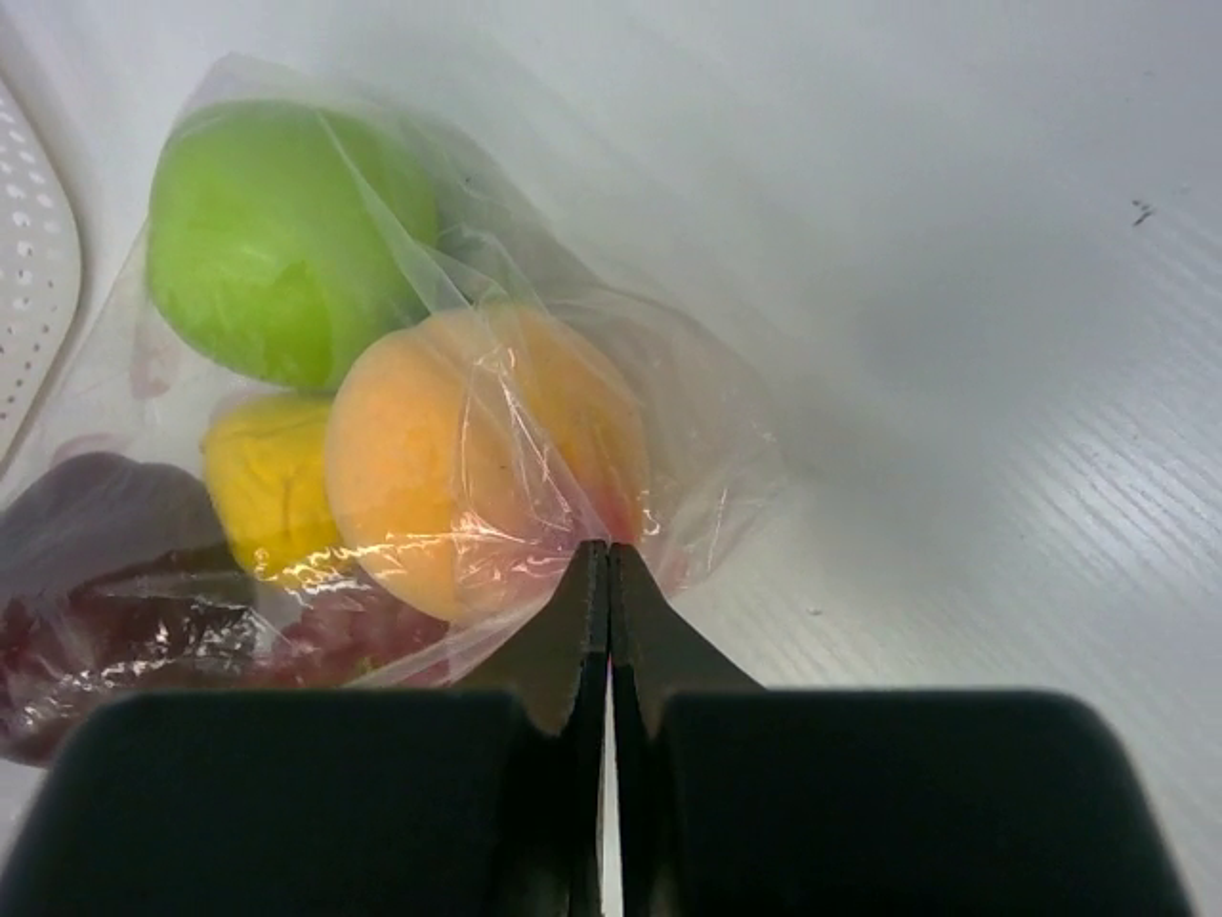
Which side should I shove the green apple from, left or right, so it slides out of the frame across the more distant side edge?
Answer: left
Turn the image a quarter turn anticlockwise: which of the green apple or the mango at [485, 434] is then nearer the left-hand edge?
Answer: the green apple
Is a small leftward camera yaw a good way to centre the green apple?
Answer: yes
